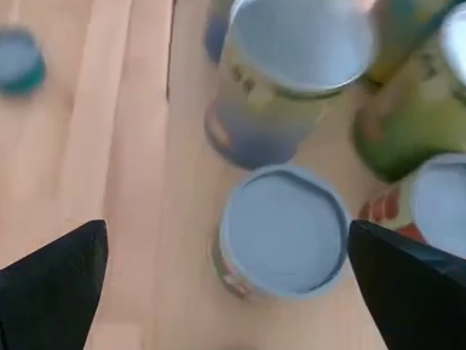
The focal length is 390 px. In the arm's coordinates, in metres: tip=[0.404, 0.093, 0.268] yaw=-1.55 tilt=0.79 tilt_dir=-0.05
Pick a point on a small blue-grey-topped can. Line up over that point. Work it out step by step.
Small blue-grey-topped can: pixel (281, 244)
Where the gripper would land: (199, 293)
Offset right in the image ≈ 0.034 m
Offset up in the image ≈ 0.017 m
Image right, in the arm's axes = (cos(yaw), sin(yaw)) = (cos(-1.55), sin(-1.55)) = (0.021, -1.000)
Image up, in the arm's axes = (-sin(yaw), cos(yaw)) = (1.000, 0.021)
Move = offset right · image right + offset up · image up = 0.034 · (0.021, -1.000) + 0.017 · (1.000, 0.021) = (0.018, -0.034) m
Target = tip + move = (0.404, 0.093) + (0.018, -0.034) = (0.422, 0.059) m
Length of the move = √(0.018² + (-0.034)²) = 0.038 m
Already lined up (within 0.02 m)? 0.038 ≥ 0.02, so no
